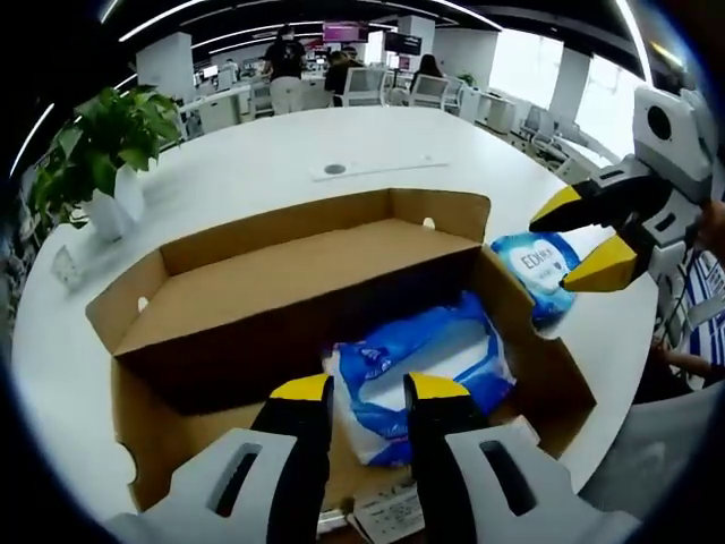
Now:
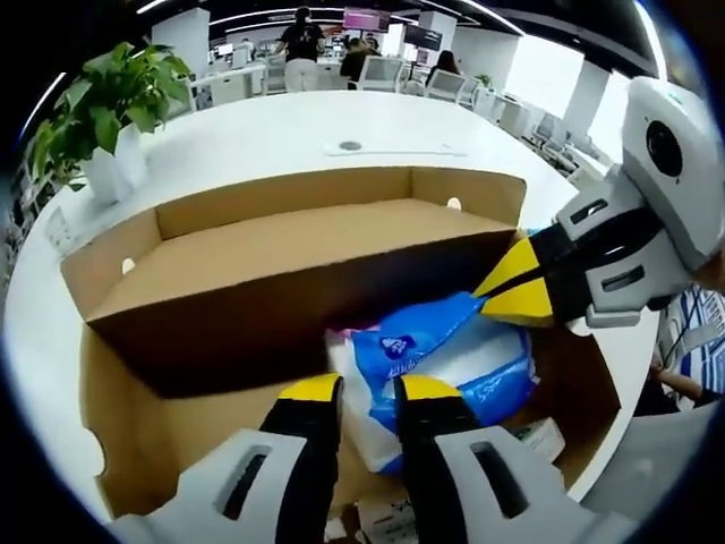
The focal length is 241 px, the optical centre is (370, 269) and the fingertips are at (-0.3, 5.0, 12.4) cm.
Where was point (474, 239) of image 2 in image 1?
[445, 258]
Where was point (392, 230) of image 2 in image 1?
[375, 255]
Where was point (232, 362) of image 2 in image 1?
[242, 380]
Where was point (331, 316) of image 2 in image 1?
[320, 337]
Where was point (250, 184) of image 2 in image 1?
[247, 220]
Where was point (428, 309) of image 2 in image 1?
[407, 324]
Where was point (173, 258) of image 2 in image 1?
[182, 294]
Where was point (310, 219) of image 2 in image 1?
[300, 251]
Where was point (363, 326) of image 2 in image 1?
[350, 342]
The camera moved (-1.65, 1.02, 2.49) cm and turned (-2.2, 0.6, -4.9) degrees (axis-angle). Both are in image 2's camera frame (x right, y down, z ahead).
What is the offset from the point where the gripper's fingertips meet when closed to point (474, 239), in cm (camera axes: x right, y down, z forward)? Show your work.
In image 1: (445, 258)
Lens distortion: too large to triangulate
Depth by eye ≈ 13.3 cm
Right of the camera ≈ 6.2 cm
Down from the camera ≈ -1.8 cm
Offset = (right, down, depth) - fingertips = (6.2, -1.8, 13.3) - (-0.3, 5.0, 12.4) = (6.5, -6.8, 0.9) cm
Between the fingers? no
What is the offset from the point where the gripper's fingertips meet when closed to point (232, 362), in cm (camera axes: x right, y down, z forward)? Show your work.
In image 1: (242, 380)
Lens distortion: too large to triangulate
Depth by eye ≈ 13.1 cm
Right of the camera ≈ -9.1 cm
Down from the camera ≈ 6.1 cm
Offset = (right, down, depth) - fingertips = (-9.1, 6.1, 13.1) - (-0.3, 5.0, 12.4) = (-8.8, 1.1, 0.7) cm
Between the fingers? no
